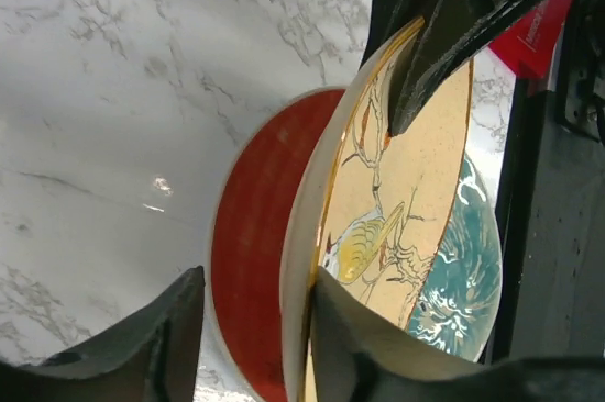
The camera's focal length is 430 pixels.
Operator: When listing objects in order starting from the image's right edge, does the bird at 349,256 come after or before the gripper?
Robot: before
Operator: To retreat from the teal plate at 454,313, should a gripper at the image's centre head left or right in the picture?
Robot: left
